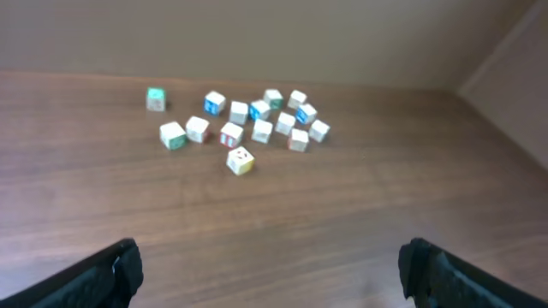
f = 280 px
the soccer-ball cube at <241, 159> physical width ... 0.043 meters
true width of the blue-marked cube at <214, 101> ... 0.039 meters
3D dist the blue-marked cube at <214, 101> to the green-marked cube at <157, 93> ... 0.103 meters
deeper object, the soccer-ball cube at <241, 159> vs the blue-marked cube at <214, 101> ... the blue-marked cube
